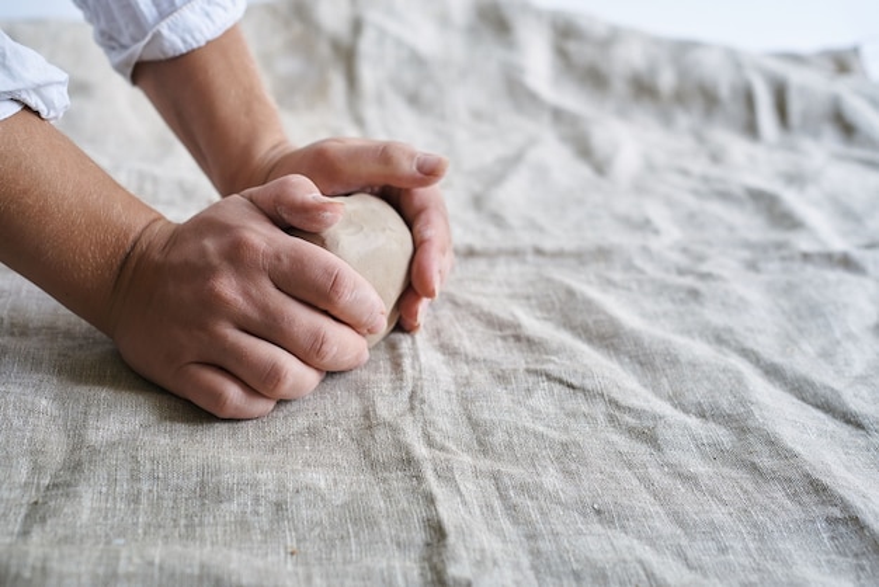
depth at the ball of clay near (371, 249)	81 cm
